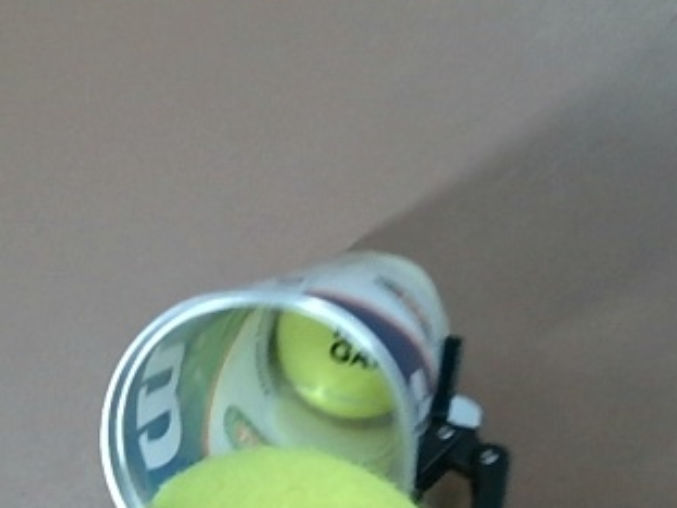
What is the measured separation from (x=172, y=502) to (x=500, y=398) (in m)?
0.274

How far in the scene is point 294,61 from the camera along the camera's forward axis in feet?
1.295

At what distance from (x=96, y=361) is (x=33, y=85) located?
13.8 cm

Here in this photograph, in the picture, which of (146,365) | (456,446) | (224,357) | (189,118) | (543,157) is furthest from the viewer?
(189,118)

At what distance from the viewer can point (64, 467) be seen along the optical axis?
16.84 inches

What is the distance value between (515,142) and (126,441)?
0.238 meters

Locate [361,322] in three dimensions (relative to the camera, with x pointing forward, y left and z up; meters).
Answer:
(0.194, -0.005, -0.016)

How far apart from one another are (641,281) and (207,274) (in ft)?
0.657

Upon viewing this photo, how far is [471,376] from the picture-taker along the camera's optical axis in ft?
1.274

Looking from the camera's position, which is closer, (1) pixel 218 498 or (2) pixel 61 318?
(1) pixel 218 498

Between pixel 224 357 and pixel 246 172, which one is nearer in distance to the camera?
pixel 224 357

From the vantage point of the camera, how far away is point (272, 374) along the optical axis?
10.63 inches

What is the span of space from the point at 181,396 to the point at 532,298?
202 mm

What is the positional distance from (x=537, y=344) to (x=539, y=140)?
9.1cm

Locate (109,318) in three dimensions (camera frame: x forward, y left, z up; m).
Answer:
(0.418, 0.114, -0.032)

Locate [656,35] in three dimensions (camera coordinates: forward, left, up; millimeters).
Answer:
(366, -134, 91)

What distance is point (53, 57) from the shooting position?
0.414m

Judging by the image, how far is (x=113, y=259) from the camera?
0.415 m

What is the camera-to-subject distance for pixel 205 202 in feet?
1.331

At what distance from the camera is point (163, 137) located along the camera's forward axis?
407 millimetres

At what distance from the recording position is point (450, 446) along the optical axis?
314 millimetres

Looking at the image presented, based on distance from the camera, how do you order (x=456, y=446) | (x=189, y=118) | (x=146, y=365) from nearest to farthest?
(x=146, y=365)
(x=456, y=446)
(x=189, y=118)

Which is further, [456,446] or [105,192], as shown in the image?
[105,192]
